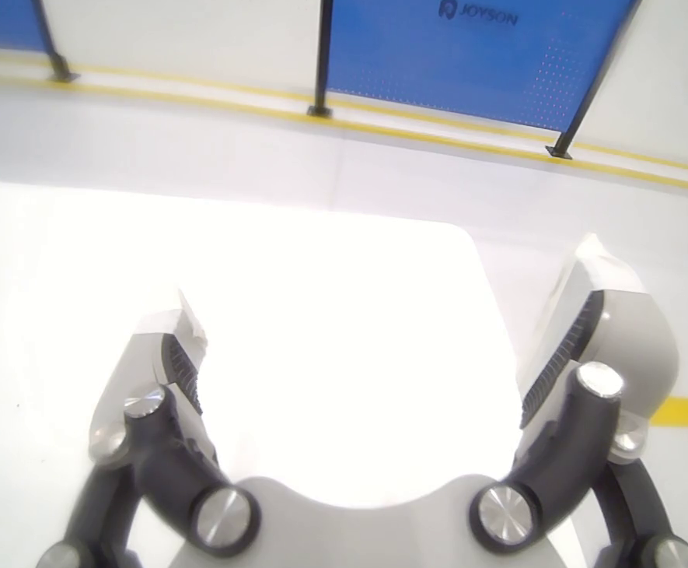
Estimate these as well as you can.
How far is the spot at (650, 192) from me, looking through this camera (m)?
approx. 1.92 metres
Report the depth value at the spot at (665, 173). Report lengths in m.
approx. 2.04 metres
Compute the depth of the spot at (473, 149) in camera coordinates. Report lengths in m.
approx. 2.00 metres
